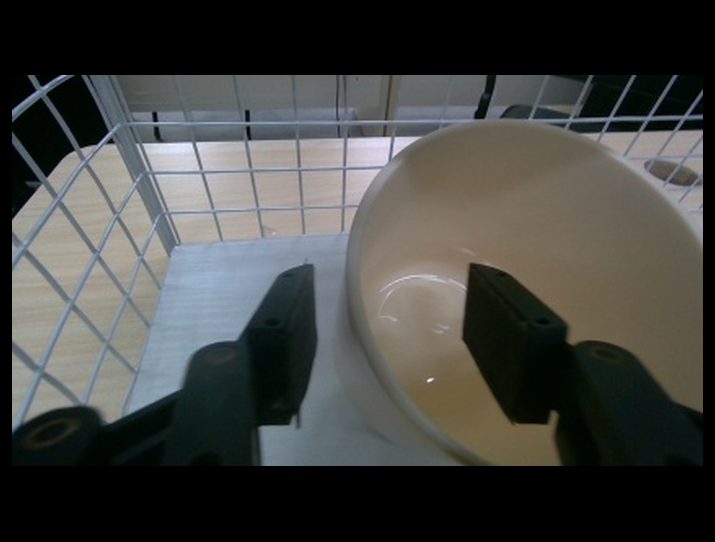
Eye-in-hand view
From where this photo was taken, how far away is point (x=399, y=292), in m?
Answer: 0.177
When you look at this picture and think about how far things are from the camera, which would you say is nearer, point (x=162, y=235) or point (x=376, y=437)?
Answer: point (x=376, y=437)
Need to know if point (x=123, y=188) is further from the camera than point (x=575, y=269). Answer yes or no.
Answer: yes
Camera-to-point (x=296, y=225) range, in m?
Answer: 0.245
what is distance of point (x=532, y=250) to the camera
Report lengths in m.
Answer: 0.162
